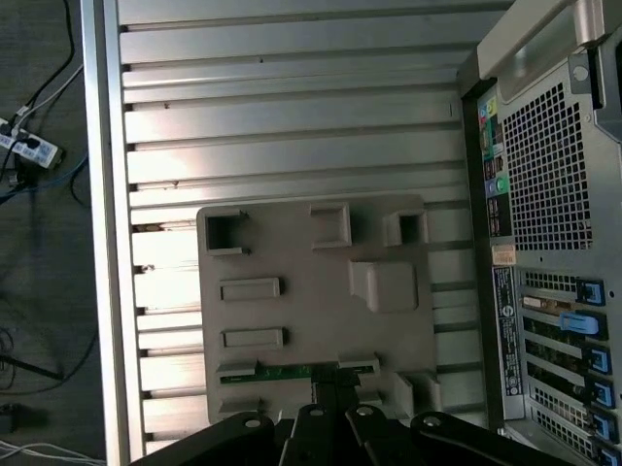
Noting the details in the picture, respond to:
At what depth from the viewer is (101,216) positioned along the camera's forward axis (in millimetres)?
367

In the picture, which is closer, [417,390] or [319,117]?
[417,390]

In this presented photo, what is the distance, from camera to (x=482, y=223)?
1.175 feet

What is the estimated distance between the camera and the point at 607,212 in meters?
0.22

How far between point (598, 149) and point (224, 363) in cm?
32.7

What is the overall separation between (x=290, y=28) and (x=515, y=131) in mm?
233

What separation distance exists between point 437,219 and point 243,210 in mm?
188

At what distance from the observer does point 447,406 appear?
369 millimetres

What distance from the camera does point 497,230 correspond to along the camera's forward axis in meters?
0.34

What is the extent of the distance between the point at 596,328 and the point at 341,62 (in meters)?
0.31

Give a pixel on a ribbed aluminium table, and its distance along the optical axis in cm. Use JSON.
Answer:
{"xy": [291, 117], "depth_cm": 37.6}

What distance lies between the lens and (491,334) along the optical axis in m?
0.36

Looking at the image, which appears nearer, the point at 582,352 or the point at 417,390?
the point at 582,352

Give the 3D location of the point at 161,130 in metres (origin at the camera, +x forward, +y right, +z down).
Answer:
(0.374, -0.144, -0.106)

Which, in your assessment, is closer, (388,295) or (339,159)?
(388,295)

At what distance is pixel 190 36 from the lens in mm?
377

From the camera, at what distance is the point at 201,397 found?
0.36 m

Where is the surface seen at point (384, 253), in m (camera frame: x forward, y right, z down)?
(0.367, 0.071, 0.014)

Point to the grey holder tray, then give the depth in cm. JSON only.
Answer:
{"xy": [311, 320], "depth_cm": 36.2}
